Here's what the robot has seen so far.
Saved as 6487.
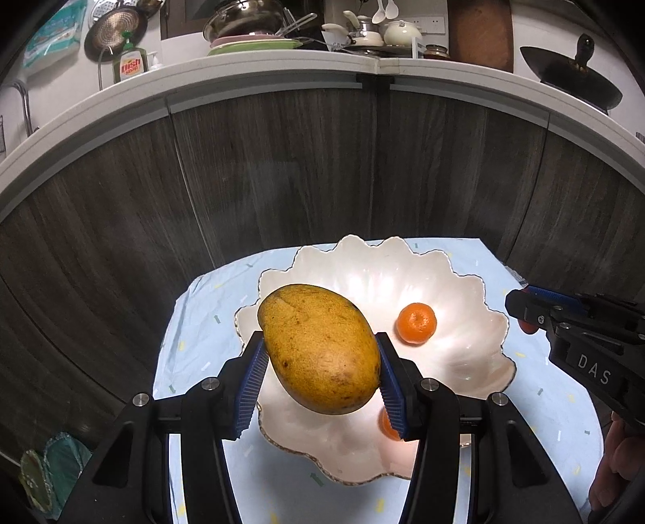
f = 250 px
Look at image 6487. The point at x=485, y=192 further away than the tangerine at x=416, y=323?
yes
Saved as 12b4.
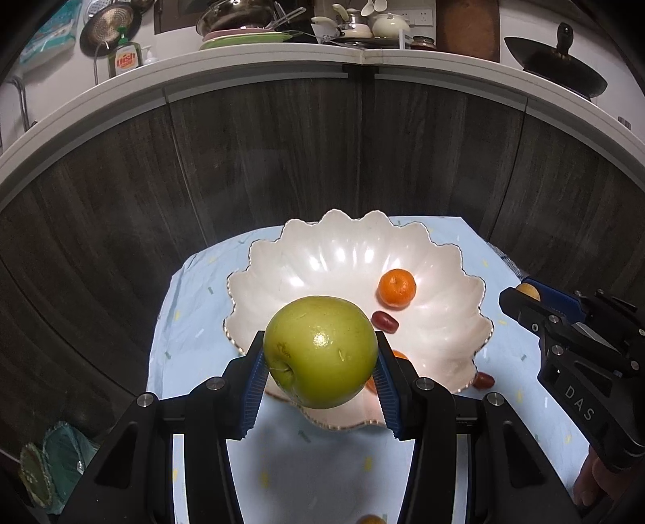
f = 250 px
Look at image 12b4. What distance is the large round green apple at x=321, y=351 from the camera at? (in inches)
around 3.1 inches
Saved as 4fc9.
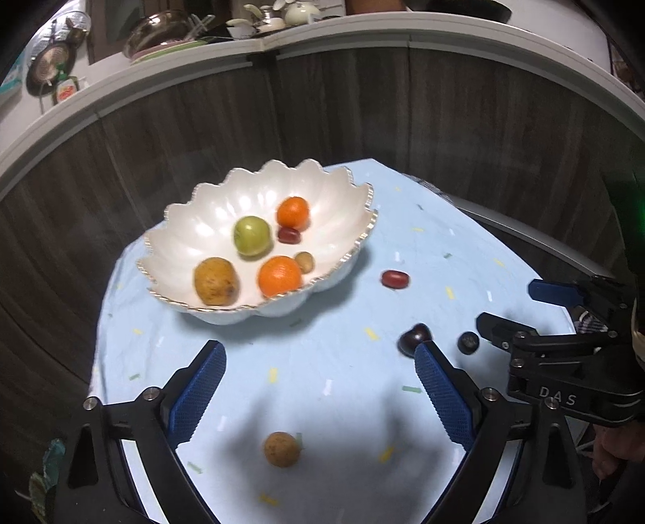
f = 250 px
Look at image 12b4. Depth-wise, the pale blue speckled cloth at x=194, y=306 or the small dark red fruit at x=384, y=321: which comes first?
the small dark red fruit
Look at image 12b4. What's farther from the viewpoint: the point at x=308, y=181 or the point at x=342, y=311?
the point at x=308, y=181
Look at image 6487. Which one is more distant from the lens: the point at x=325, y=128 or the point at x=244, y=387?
the point at x=325, y=128
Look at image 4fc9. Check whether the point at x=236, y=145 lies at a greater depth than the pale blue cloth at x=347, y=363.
yes
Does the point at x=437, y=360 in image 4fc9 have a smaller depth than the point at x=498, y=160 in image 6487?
yes
